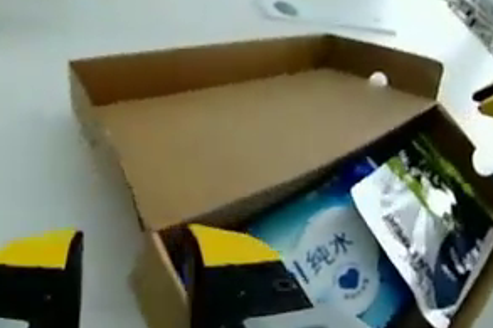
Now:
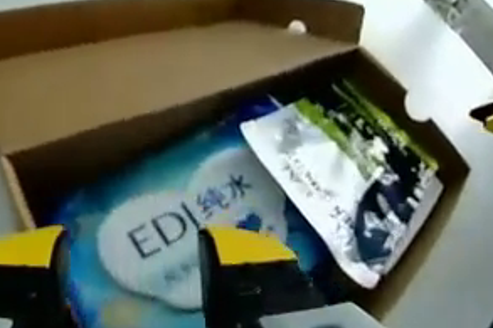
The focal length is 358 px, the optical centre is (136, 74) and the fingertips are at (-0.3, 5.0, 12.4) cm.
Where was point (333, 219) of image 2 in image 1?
[417, 271]
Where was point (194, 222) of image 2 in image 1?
[303, 277]
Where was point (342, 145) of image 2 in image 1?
[423, 201]
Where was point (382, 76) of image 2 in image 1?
[456, 133]
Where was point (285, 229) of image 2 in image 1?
[377, 281]
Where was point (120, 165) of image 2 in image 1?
[239, 224]
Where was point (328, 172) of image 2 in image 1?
[415, 228]
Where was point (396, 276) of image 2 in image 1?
[460, 319]
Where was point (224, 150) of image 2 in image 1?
[329, 208]
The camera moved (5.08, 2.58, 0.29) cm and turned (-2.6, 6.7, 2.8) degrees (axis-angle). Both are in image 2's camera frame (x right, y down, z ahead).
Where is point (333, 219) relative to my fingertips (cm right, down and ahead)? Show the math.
Same point in image 1: (417, 271)
Lens distortion: too large to triangulate
Depth: about 15.9 cm
Right of the camera: about 10.6 cm
Down from the camera: about 7.8 cm
Offset = (right, down, depth) - fingertips = (10.6, 7.8, 15.9) - (-0.3, 5.0, 12.4) = (10.9, 2.8, 3.5) cm
Is that point where the fingertips would close? no
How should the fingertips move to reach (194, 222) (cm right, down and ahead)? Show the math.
Same point in image 1: (303, 277)
Lens distortion: too large to triangulate
Depth: about 17.6 cm
Right of the camera: about 3.0 cm
Down from the camera: about 7.9 cm
Offset = (right, down, depth) - fingertips = (3.0, 7.9, 17.6) - (-0.3, 5.0, 12.4) = (3.3, 2.9, 5.2) cm
Is that point where the fingertips would close? no
